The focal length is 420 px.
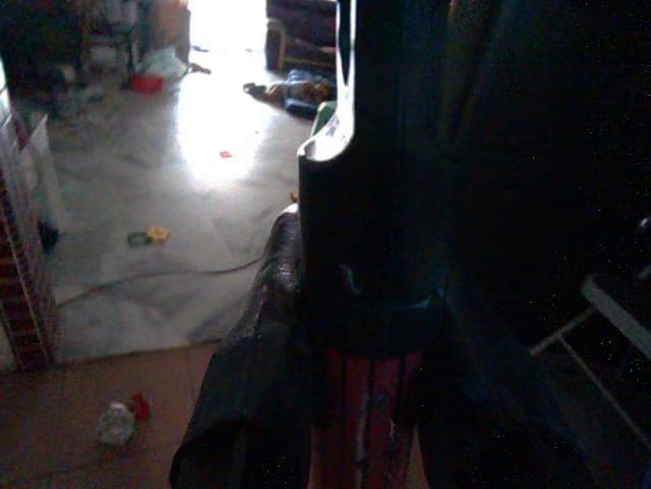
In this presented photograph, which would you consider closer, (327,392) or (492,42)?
(327,392)

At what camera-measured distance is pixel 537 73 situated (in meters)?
0.928

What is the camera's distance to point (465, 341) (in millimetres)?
62

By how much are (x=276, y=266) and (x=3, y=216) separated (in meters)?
0.920

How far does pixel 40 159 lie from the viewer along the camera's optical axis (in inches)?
48.38

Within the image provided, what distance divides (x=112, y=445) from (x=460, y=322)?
101.1 centimetres

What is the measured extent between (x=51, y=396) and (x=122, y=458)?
0.232m

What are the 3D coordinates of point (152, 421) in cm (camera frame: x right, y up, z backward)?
(-39.3, -39.2, -91.3)

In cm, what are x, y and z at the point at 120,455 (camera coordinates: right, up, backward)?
(-42.9, -43.5, -84.7)

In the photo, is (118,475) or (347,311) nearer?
(347,311)

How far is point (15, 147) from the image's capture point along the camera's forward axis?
2.759 feet

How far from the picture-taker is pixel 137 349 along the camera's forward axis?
1.059 metres

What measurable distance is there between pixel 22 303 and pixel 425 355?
3.416ft

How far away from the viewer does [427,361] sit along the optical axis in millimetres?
69

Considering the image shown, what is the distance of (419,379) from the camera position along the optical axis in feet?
0.235

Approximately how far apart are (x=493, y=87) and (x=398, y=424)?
104.0 cm

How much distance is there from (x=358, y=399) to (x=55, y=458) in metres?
1.015

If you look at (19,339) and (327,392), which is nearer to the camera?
(327,392)

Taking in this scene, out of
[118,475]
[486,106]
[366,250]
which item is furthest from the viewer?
[486,106]

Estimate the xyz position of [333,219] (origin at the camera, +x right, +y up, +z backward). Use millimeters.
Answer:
(0, 3, -59)

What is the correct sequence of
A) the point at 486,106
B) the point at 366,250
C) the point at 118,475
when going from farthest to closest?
1. the point at 486,106
2. the point at 118,475
3. the point at 366,250

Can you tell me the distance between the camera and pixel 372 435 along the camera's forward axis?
7.8 cm

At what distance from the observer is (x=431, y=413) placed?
66 mm
